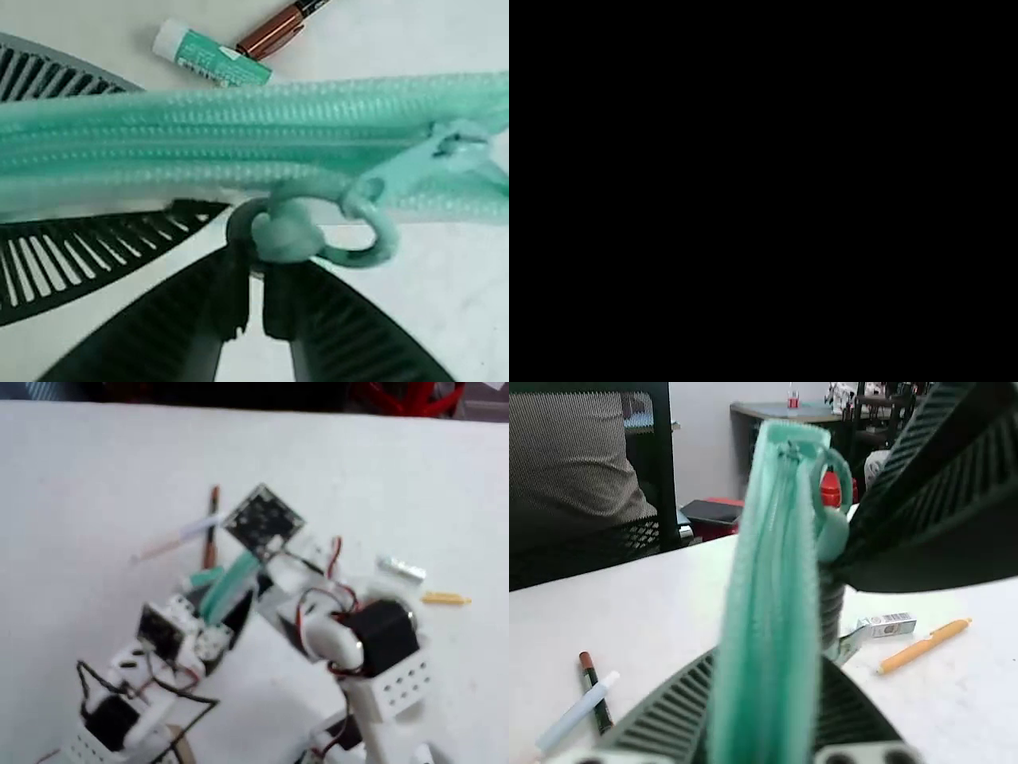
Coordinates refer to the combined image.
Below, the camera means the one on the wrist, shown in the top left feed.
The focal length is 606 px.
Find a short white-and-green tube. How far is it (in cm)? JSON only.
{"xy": [209, 57], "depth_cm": 30.6}
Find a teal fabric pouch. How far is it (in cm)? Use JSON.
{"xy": [235, 152], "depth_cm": 13.0}
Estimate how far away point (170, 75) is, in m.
0.32
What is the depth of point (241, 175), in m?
0.13
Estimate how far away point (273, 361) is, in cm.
31.4
